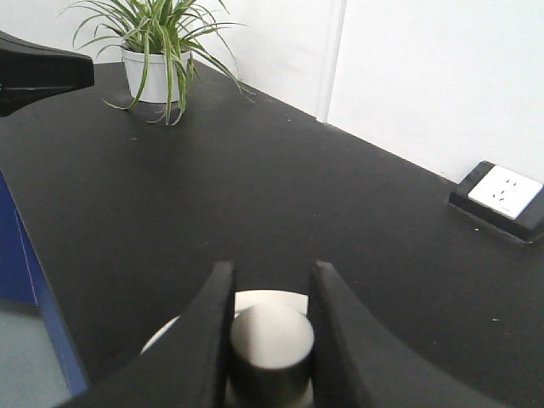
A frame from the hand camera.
- true distance point column 19, row 121 to point column 86, row 104: 17 centimetres.
- true distance point column 439, row 101 to point column 521, row 52: 17 centimetres.
- true distance point column 348, row 178 to point column 90, row 166: 50 centimetres.
- closest between point column 86, row 104 and point column 521, row 52: Point column 521, row 52.
- point column 439, row 101 depth (from camera): 85 centimetres.
- camera proximity point column 297, row 255 vs point column 90, row 166: Point column 297, row 255.
